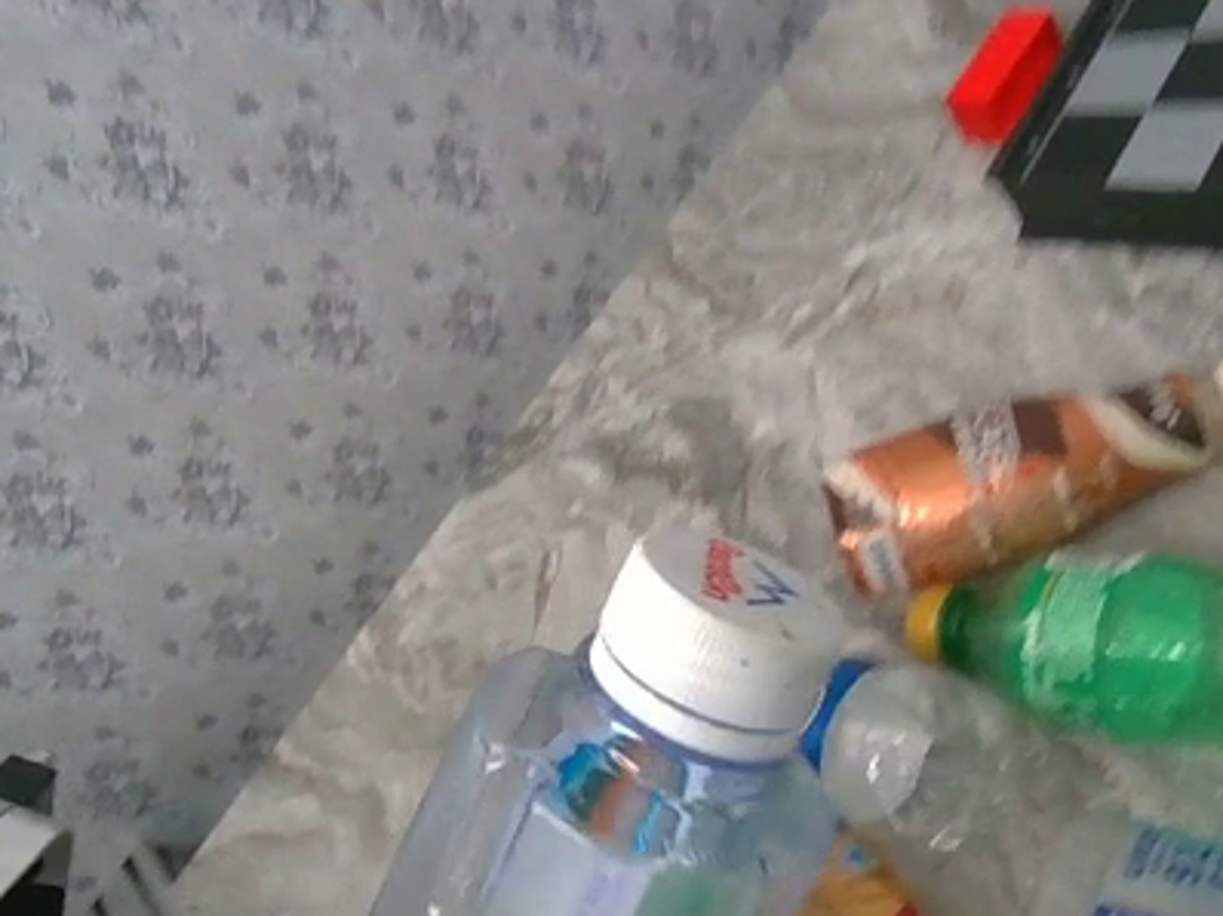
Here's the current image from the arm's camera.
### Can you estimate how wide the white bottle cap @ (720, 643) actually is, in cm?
3cm

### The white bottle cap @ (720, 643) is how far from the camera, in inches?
6in

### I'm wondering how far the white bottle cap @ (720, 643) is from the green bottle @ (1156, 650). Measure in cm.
24cm

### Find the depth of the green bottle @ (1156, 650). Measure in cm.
36cm

